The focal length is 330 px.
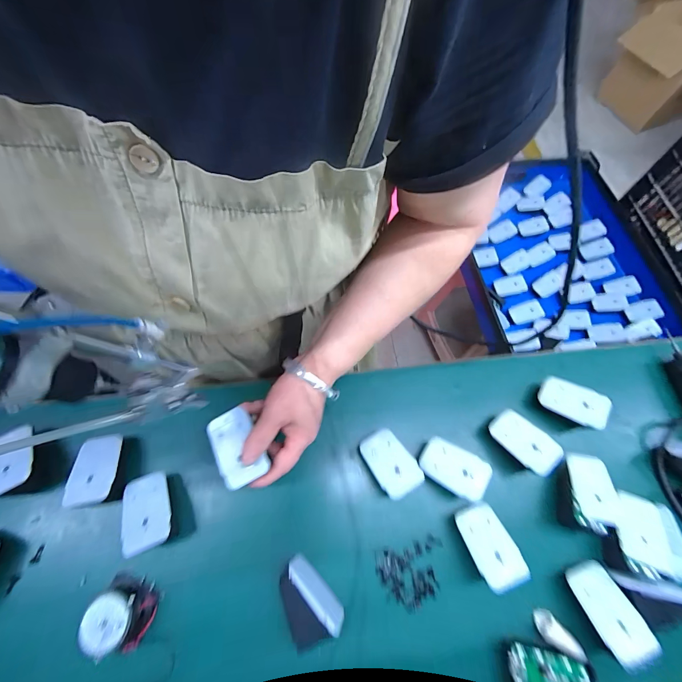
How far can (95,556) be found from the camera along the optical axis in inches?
13.68

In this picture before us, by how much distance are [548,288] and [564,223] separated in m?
0.211

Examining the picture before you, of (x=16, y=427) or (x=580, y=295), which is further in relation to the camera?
(x=580, y=295)

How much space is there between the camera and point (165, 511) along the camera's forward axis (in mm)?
337

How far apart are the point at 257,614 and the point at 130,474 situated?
0.200 m

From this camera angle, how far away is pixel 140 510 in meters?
0.339

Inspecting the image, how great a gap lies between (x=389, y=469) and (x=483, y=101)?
326mm

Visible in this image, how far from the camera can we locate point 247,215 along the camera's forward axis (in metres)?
0.177

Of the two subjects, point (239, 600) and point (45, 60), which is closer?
point (45, 60)

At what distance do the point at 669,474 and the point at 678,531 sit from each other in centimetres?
5.9

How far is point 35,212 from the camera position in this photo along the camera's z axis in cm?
17.4

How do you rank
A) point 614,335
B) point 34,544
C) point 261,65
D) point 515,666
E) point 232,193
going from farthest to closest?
point 614,335
point 34,544
point 515,666
point 232,193
point 261,65

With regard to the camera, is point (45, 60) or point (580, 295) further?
point (580, 295)

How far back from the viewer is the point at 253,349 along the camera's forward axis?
0.340m

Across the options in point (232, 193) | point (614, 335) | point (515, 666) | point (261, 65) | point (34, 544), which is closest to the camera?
point (261, 65)

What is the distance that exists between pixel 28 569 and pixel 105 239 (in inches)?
14.60

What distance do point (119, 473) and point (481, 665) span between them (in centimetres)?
40.7

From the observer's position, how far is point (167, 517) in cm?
33.4

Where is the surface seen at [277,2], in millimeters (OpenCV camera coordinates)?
(-23, -125, 123)

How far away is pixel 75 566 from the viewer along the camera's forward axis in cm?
34.0

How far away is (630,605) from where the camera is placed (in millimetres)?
318

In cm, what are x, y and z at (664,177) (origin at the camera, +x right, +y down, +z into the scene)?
(76.8, -38.7, 79.2)

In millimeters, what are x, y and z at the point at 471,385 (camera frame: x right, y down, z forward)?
(171, 58, 437)
